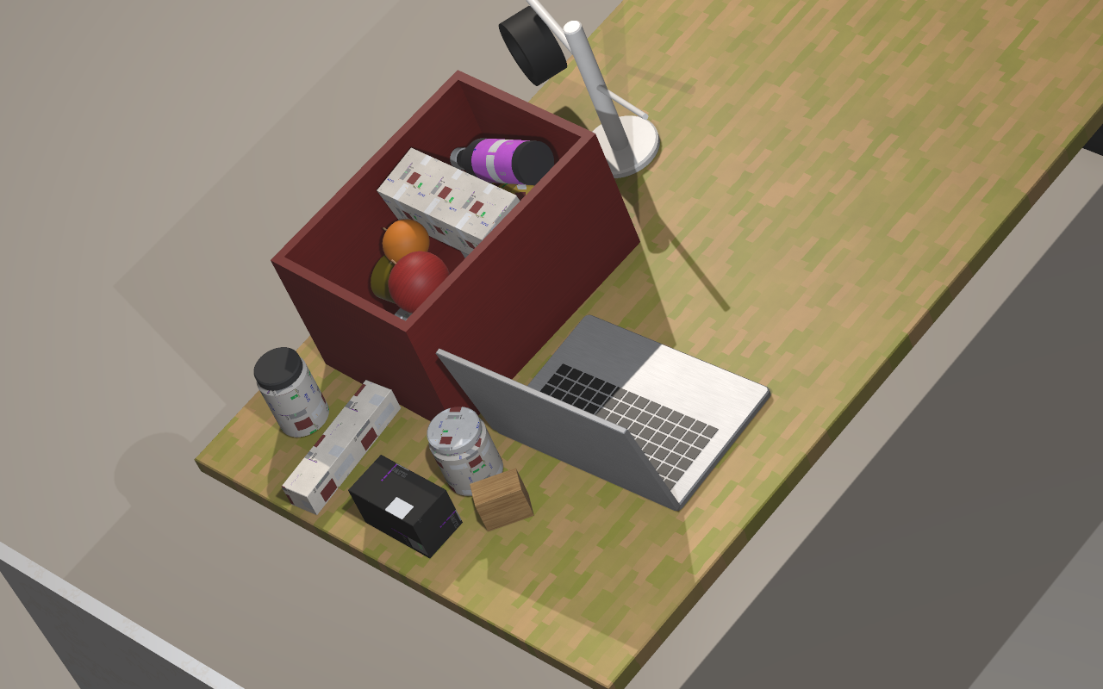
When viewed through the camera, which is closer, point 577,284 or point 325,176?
point 577,284

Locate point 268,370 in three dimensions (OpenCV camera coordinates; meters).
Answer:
(-0.375, 0.035, 4.770)

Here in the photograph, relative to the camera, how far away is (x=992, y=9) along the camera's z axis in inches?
195.76

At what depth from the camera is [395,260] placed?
478.5cm

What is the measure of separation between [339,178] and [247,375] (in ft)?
1.44

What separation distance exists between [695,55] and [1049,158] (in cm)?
57.9

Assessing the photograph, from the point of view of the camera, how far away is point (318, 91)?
6449 mm

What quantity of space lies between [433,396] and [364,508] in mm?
174

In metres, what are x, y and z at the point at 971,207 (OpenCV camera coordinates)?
(0.554, -0.181, 4.750)

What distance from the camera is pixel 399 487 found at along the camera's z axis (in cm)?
463.0

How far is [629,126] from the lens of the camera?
501.3 centimetres

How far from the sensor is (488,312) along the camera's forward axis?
15.426ft

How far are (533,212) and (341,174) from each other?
164.3 centimetres

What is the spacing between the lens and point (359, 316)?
4672 millimetres

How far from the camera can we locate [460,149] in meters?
4.89

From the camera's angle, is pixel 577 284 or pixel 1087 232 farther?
pixel 1087 232

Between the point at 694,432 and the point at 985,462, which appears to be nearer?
the point at 694,432
